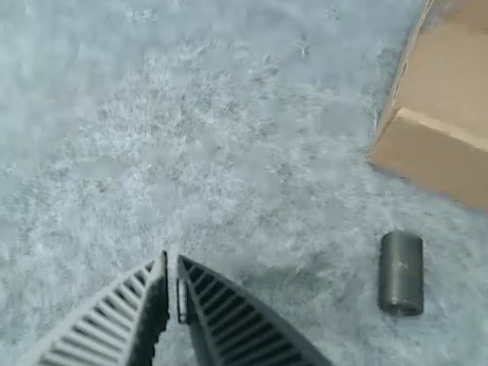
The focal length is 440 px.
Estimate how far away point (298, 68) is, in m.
0.259
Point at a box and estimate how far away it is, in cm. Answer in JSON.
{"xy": [450, 158], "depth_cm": 21.0}
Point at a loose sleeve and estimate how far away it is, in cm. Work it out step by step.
Location: (402, 273)
Endpoints: (400, 230), (400, 316)
Span in pixels = 316 − 230 = 86 px
Real span ≈ 3.7 cm
Depth = focal length × real span ÷ span in pixels = 440 × 3.7 ÷ 86 = 18.9 cm
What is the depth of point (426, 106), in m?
0.262
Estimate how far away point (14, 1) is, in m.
0.290
